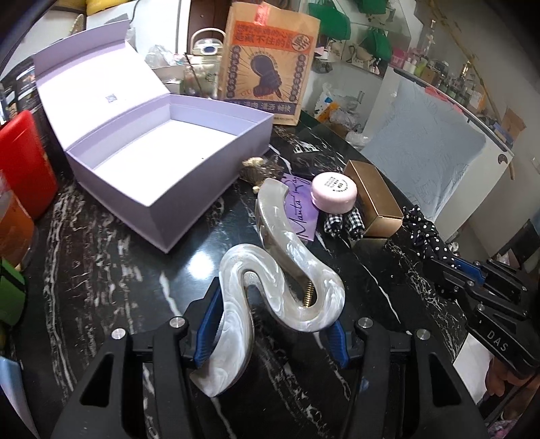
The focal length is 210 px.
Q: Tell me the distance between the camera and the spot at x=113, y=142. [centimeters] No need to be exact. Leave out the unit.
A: 24
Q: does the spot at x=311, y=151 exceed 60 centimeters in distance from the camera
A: no
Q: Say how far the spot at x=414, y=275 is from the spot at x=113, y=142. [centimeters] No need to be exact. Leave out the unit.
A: 47
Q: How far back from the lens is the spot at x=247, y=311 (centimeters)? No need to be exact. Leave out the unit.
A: 9
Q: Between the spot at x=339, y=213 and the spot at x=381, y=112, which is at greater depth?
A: spot at x=381, y=112
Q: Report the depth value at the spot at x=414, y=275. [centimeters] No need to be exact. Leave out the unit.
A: 20
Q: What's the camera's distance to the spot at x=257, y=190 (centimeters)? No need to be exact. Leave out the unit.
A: 23
